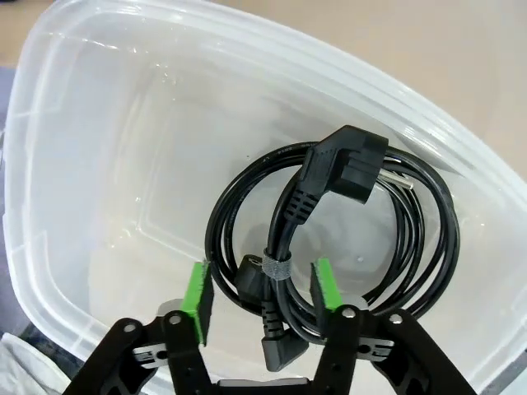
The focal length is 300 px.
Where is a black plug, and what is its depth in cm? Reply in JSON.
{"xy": [342, 164], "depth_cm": 14.9}
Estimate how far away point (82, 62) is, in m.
0.12
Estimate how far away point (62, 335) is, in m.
0.15
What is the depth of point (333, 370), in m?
0.08
